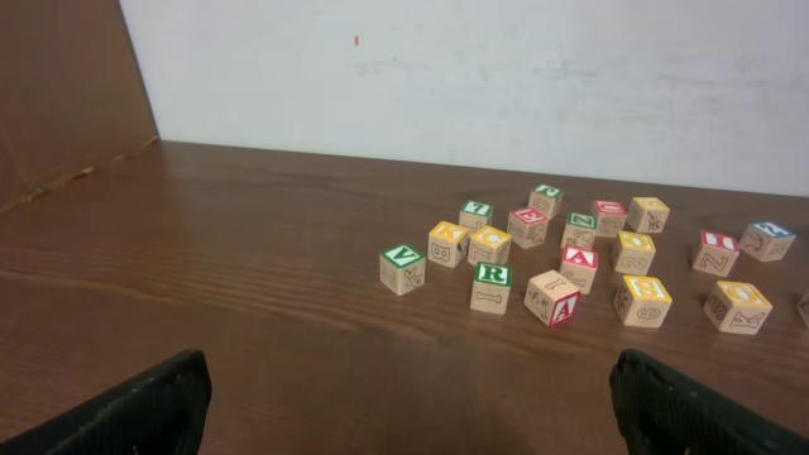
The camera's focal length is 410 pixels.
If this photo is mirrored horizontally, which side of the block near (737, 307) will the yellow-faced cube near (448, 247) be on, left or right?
Right.
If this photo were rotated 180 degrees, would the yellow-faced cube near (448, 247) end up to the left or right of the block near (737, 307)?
Right.
